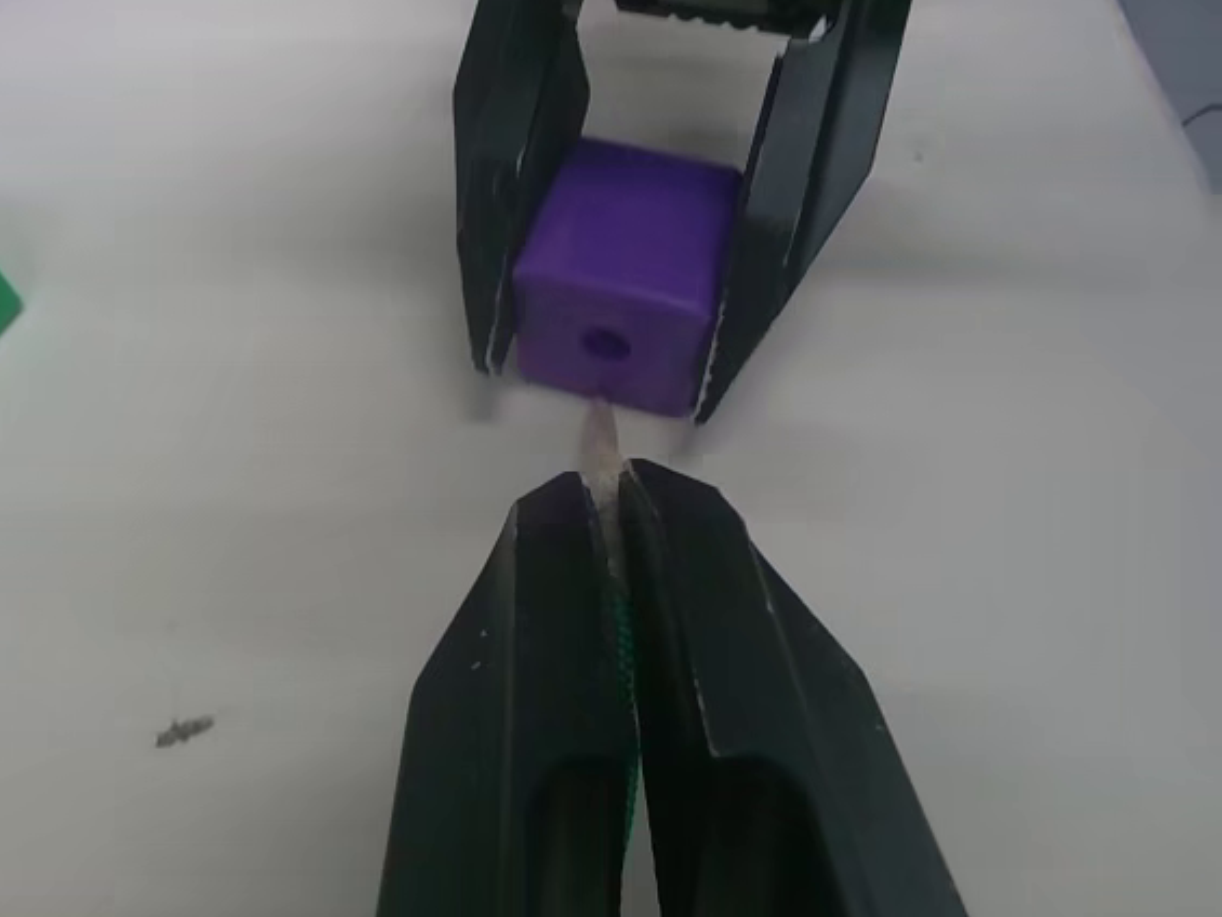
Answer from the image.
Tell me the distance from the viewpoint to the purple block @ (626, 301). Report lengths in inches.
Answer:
~5.0 inches
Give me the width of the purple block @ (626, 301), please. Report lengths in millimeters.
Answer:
~30 millimeters
